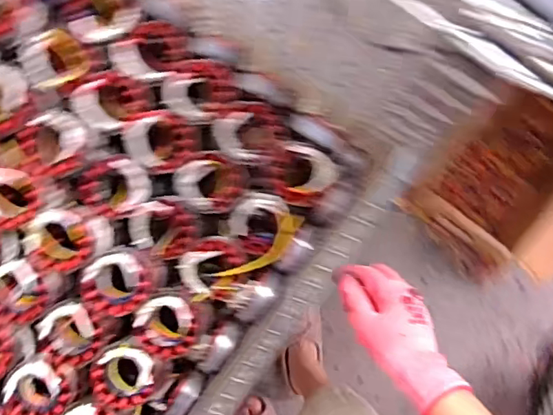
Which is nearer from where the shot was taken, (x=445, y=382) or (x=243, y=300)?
(x=445, y=382)

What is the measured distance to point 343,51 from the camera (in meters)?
1.19

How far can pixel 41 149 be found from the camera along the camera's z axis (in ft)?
2.42

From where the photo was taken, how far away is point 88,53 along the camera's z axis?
2.538ft

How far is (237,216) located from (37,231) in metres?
0.27

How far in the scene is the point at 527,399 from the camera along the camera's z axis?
1.13 metres

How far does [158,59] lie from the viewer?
2.570 ft

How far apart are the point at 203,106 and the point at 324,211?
0.730ft

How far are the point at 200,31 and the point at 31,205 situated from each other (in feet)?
1.10

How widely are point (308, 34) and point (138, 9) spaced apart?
0.49 meters

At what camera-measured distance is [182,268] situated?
0.76 meters

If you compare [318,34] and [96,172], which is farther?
[318,34]

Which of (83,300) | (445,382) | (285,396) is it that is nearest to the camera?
(445,382)

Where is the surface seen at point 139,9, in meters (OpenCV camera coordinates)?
(-0.192, -0.277, 0.776)

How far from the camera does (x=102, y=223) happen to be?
739 mm

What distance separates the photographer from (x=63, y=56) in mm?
772

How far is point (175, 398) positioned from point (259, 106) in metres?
0.43

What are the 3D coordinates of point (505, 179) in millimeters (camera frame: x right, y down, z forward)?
(471, -55, 1118)

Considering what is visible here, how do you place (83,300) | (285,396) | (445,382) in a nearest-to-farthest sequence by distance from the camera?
1. (445,382)
2. (83,300)
3. (285,396)

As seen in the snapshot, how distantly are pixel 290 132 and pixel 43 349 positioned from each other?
44.8cm

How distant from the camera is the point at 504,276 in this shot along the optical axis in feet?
3.68

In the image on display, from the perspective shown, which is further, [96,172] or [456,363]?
[456,363]

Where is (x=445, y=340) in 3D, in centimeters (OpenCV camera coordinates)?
(36.1, 28.3, 113.9)
